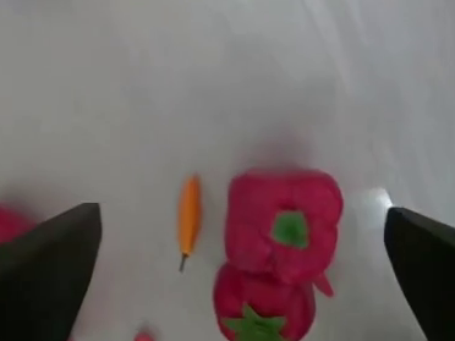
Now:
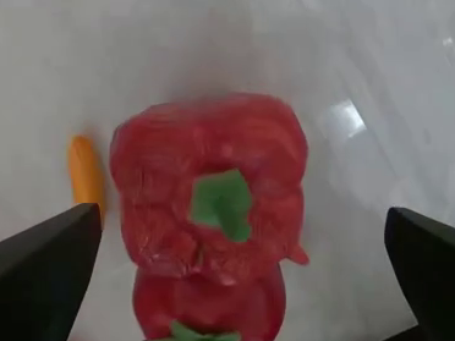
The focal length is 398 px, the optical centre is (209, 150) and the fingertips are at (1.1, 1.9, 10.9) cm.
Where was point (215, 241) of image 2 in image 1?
[283, 251]
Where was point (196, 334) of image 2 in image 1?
[257, 315]
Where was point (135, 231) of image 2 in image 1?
[234, 238]
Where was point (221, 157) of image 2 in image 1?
[294, 202]
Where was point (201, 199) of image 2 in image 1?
[278, 225]
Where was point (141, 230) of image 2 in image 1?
[238, 238]
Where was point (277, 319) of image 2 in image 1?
[308, 319]
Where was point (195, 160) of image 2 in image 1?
[278, 202]
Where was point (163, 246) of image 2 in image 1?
[250, 249]
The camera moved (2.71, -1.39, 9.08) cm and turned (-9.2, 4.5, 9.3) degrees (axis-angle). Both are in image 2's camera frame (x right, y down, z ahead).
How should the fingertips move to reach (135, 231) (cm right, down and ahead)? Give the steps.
Same point in image 1: (234, 238)
Lens distortion: small
Corrected for the turn = (234, 238) rotated by (9.2, -4.5, -9.3) degrees = (211, 170)
Parallax in x = 211 - 135 = 76 px
Pixels from centre = 211 - 209 = 2 px
Depth = (focal length * move right - pixels from centre * move ahead) / parallax = (398 * 2.71 - 2 * 9.08) / 76 = (1078.58 - 18.16) / 76 = 1060.42 / 76 = 14.0 cm
Right of the camera = (x - centre x) * depth / focal length = (135 - 209) * 14.0 / 398 = -2.6 cm
Down from the camera = (y - centre y) * depth / focal length = (231 - 150) * 14.0 / 398 = 2.8 cm
From the fingertips = (right, down, depth) - fingertips = (-2.6, 2.8, 14.0) - (1.1, 1.9, 10.9) = (-3.7, 0.9, 3.1) cm
Is that point where the fingertips would close? no
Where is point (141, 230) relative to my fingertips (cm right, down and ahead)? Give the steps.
Same point in image 1: (238, 238)
Lens distortion: small
Corrected for the turn = (238, 238) rotated by (9.2, -4.5, -9.3) degrees = (215, 170)
Parallax in x = 215 - 141 = 74 px
Pixels from centre = 215 - 209 = 6 px
Depth = (focal length * move right - pixels from centre * move ahead) / parallax = (398 * 2.71 - 6 * 9.08) / 74 = (1078.58 - 54.48) / 74 = 1024.1 / 74 = 13.8 cm
Right of the camera = (x - centre x) * depth / focal length = (141 - 209) * 13.8 / 398 = -2.4 cm
Down from the camera = (y - centre y) * depth / focal length = (230 - 150) * 13.8 / 398 = 2.8 cm
From the fingertips = (right, down, depth) - fingertips = (-2.4, 2.8, 13.8) - (1.1, 1.9, 10.9) = (-3.5, 0.9, 2.9) cm
Is that point where the fingertips would close? no
